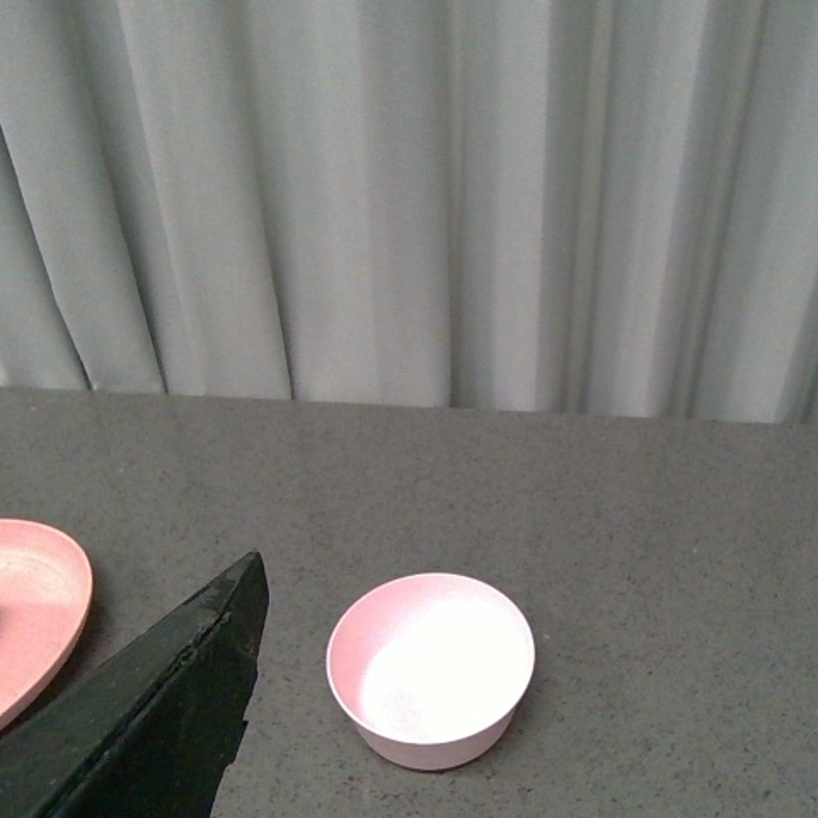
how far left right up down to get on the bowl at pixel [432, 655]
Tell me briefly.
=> 3.8 cm to the left and 29.0 cm down, roughly.
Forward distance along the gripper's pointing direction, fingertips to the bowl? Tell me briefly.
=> 23.2 cm more.
